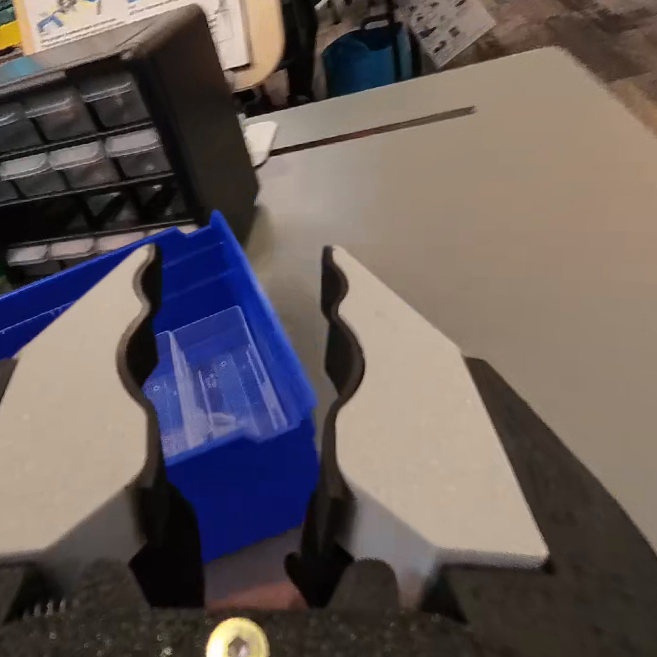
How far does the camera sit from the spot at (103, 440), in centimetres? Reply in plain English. In this image, the depth of the spot at (103, 440) is roughly 7.3 centimetres.
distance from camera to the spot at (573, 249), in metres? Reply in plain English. Relative to the camera, the spot at (573, 249) sits at a depth of 0.423 metres.
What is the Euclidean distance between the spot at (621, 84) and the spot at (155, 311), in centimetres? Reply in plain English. From the spot at (621, 84) to the spot at (155, 311) it is 239.4 centimetres.
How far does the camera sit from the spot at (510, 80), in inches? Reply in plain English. The depth of the spot at (510, 80) is 27.2 inches.
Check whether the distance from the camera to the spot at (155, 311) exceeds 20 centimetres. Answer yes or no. No
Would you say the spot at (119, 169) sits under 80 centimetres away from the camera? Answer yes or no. Yes
